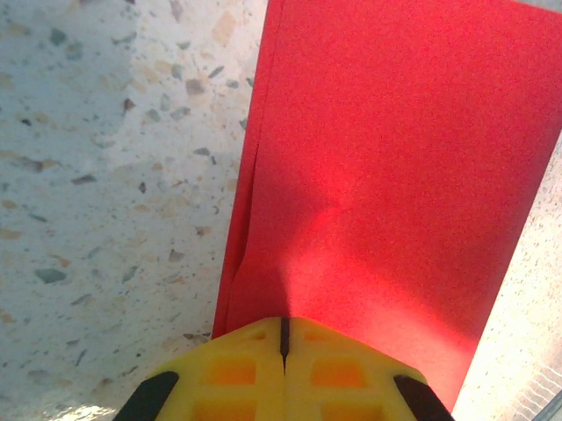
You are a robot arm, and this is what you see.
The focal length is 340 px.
Question: What is the direct line distance between the surface at (434, 199) and the surface at (240, 282)?
Answer: 7 cm

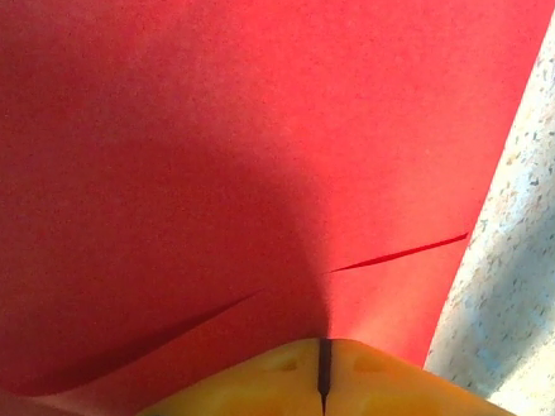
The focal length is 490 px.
Question: What is the direct line distance between the surface at (42, 362) and the surface at (128, 330)?
Answer: 1 cm

